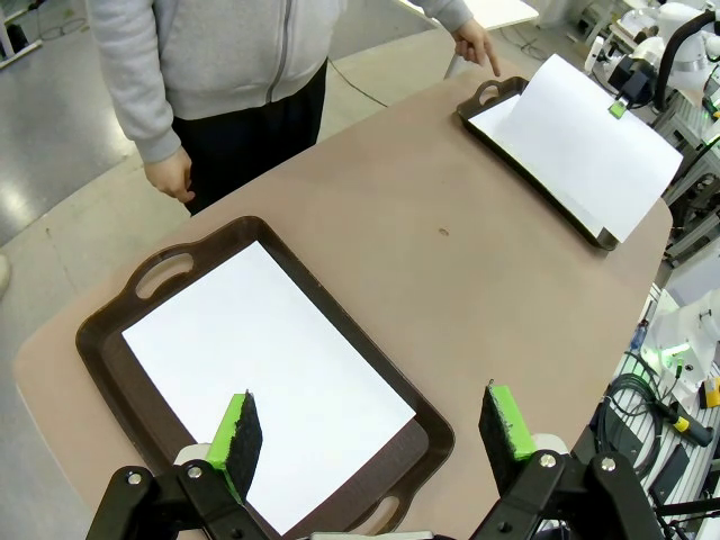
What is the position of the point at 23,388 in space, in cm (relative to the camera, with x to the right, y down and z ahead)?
(-42.6, 14.4, 37.5)

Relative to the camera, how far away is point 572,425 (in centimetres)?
49.4

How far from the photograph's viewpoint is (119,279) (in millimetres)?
461

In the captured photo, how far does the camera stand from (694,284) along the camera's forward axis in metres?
1.57

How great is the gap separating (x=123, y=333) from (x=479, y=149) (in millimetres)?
642

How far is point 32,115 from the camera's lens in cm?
159.0

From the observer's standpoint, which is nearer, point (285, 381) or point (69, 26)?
point (285, 381)

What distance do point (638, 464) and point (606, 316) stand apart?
1.192ft

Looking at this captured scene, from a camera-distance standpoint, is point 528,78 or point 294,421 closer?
point 294,421

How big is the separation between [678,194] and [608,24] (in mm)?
2407

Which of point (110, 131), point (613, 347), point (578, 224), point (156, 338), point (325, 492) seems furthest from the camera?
point (110, 131)

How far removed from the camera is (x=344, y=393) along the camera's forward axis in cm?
45.7

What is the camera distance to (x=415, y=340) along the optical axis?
1.669ft

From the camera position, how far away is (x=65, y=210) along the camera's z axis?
55.56 inches

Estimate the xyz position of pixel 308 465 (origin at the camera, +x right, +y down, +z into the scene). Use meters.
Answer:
(-0.054, 0.208, 0.412)

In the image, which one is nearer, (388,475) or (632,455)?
(388,475)

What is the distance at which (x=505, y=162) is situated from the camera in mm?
690

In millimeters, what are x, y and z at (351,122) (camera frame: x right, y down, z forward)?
(-33, -762, 1923)

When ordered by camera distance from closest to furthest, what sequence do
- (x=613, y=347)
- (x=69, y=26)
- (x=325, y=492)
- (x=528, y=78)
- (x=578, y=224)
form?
(x=325, y=492), (x=613, y=347), (x=578, y=224), (x=528, y=78), (x=69, y=26)

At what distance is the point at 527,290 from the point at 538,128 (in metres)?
0.28

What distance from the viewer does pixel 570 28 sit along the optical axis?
3.21 m

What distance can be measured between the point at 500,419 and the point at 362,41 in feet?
8.50

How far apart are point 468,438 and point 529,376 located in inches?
5.05
